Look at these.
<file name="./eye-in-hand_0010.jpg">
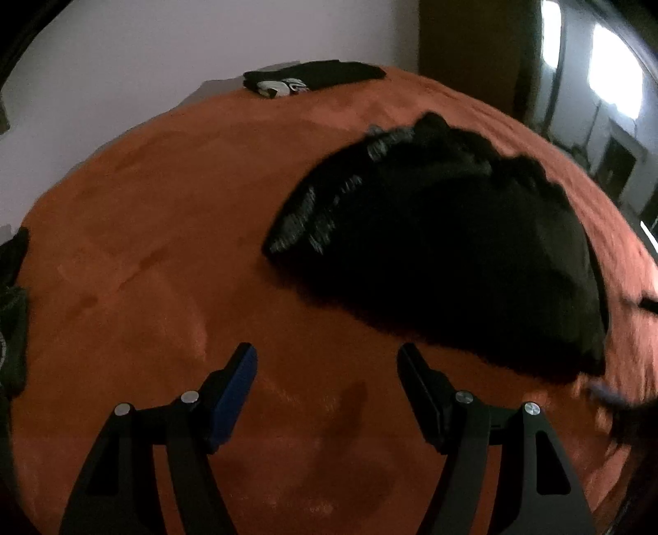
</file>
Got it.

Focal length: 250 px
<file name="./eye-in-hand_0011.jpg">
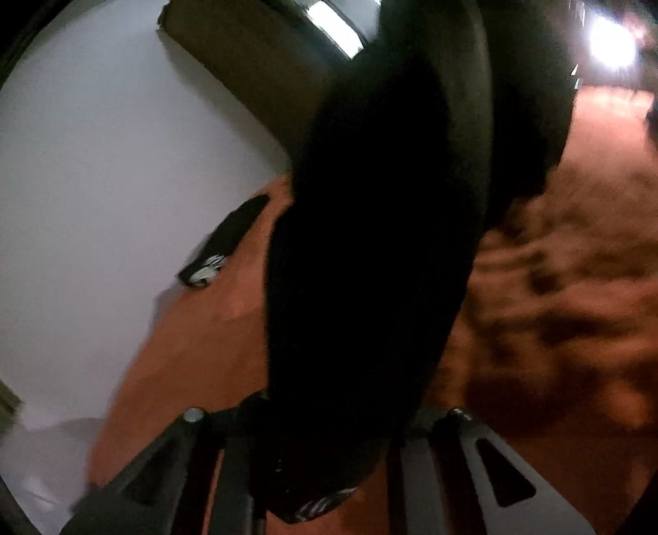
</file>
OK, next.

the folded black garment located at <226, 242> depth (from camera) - 25 inches
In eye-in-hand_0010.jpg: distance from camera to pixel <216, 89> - 27 inches
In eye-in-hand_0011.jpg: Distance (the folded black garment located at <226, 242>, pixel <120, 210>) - 25 inches
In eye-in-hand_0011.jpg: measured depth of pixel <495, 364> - 5 inches
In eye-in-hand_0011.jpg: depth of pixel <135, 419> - 15 inches
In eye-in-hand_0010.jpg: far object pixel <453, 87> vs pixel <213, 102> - pixel <453, 87>
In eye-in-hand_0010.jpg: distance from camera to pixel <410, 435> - 4 inches
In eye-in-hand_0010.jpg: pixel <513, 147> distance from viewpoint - 11 inches
